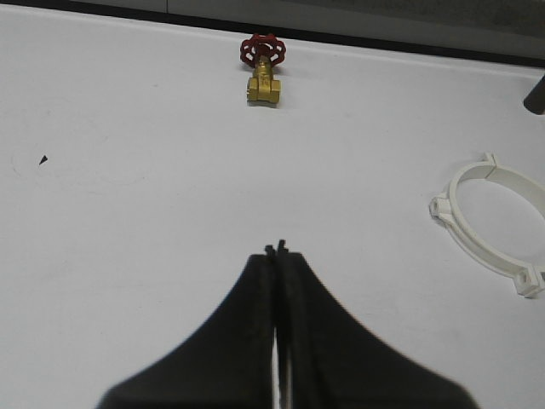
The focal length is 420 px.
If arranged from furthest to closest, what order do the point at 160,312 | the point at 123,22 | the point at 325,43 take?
the point at 325,43, the point at 123,22, the point at 160,312

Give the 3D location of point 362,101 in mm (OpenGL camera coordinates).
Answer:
(106, 100, -498)

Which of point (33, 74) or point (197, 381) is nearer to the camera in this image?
point (197, 381)

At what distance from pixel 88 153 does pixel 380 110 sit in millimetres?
321

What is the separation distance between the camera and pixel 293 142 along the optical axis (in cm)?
43.8

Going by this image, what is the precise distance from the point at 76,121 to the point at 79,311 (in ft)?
0.629

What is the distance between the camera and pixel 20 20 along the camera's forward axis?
0.484 metres

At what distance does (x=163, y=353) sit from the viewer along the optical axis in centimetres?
29.2

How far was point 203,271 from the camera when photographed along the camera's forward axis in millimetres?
334

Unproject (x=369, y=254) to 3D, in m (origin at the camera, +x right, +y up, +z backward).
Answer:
(0.085, -0.061, -0.369)

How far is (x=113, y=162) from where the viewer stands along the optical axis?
0.384 metres

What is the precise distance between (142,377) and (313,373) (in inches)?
1.05

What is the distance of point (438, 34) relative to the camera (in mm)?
568

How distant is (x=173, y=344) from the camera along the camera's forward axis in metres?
0.297

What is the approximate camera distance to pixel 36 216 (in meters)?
0.338

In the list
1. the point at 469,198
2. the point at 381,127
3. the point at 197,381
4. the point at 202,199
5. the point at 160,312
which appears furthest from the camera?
the point at 381,127

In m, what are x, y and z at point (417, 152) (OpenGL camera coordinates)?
(0.158, 0.036, -0.459)

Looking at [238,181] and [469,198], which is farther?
[469,198]

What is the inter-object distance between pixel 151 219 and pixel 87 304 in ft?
0.271

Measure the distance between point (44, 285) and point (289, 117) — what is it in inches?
11.14

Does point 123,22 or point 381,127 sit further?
point 123,22

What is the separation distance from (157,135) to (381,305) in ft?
0.851

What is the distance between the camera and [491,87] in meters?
0.560
